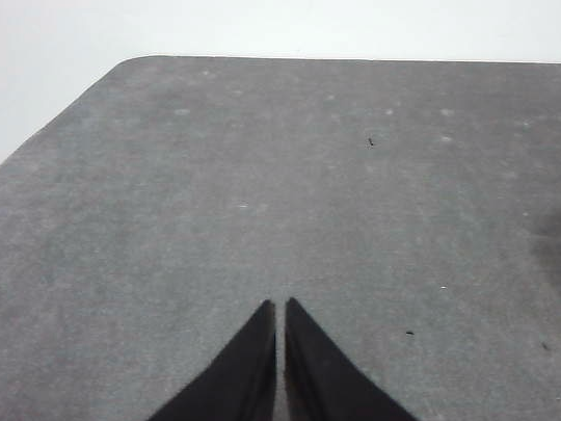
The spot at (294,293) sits 293 millimeters from the camera.
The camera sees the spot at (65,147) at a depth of 454 millimeters.
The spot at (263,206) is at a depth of 372 millimeters.
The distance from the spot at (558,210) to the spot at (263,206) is 230 millimeters.
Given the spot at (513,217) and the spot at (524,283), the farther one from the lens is the spot at (513,217).
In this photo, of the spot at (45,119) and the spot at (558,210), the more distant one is the spot at (45,119).
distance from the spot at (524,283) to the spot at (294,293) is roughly 146 millimeters
